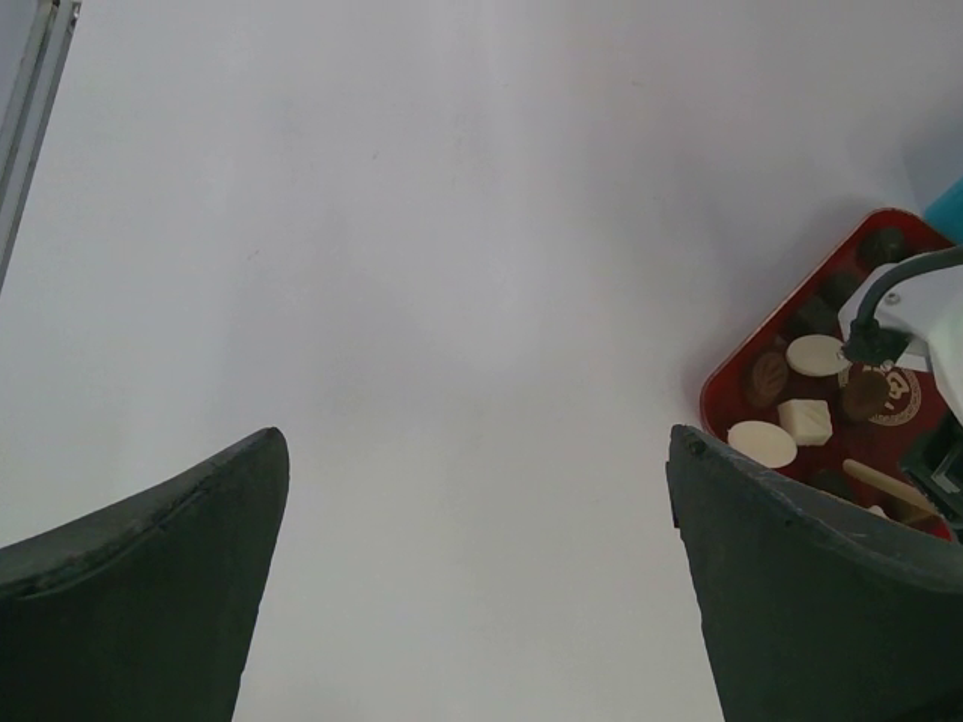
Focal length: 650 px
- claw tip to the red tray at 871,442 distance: 0.355 metres.
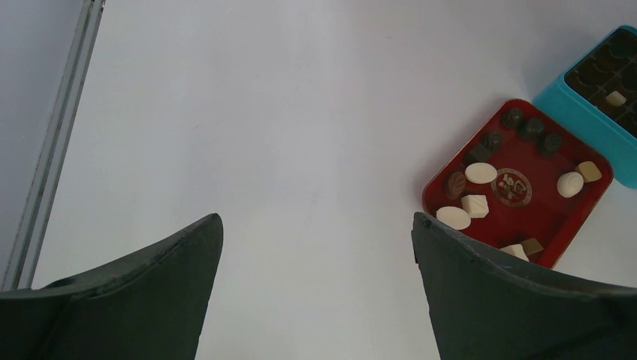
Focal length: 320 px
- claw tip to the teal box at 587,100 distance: 0.447 metres.
